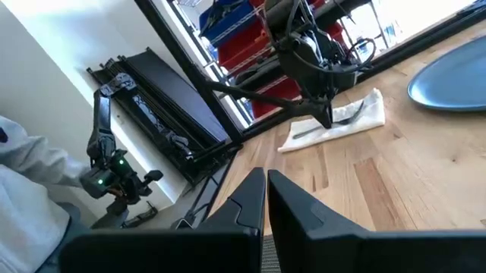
Prompt: Is the gripper going to be short of the white cloth napkin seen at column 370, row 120 even after moving 54 centimetres in the direction it points?
1: Yes
2: No
Response: 2

Prompt: Relative to my gripper, is the white cloth napkin on the left or the right?
1: left
2: right
Response: 2

